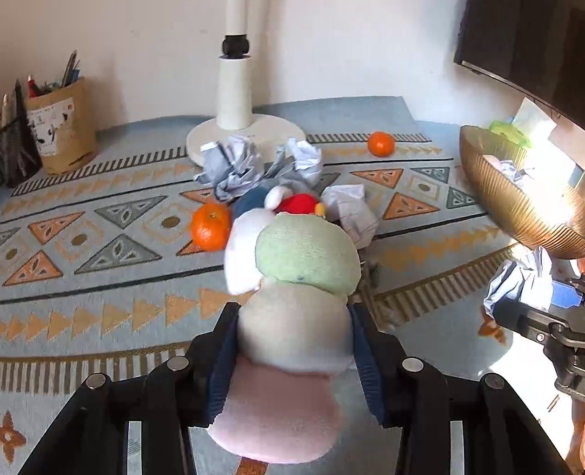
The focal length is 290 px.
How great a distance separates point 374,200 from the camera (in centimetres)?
30.2

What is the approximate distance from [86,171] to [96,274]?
0.20 metres

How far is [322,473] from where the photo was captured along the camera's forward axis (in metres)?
0.12

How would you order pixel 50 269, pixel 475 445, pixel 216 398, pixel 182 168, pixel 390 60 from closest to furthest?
pixel 475 445 → pixel 216 398 → pixel 50 269 → pixel 182 168 → pixel 390 60

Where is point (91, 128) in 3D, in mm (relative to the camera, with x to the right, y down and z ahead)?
(-283, -153, 307)

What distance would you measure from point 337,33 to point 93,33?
374 millimetres

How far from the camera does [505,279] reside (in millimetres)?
145

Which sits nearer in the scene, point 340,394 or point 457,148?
point 340,394

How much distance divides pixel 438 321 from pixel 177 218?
246mm

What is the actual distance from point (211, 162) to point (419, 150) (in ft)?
1.09

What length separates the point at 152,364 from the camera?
155 mm

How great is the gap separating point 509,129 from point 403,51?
0.30 meters

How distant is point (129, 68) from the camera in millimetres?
311

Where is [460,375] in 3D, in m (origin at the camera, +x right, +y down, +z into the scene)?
(0.122, 0.101, 0.163)

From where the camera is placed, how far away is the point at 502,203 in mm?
240

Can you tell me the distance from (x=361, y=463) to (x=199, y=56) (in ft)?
1.58

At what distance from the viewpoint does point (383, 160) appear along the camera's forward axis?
371mm

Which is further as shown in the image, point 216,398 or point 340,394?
point 340,394

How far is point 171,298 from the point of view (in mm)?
194

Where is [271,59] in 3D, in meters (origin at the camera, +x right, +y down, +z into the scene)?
(-0.032, -0.272, 0.377)

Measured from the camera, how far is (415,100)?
1.622 ft

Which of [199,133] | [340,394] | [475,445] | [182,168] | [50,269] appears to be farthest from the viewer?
[199,133]

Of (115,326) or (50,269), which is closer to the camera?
(115,326)
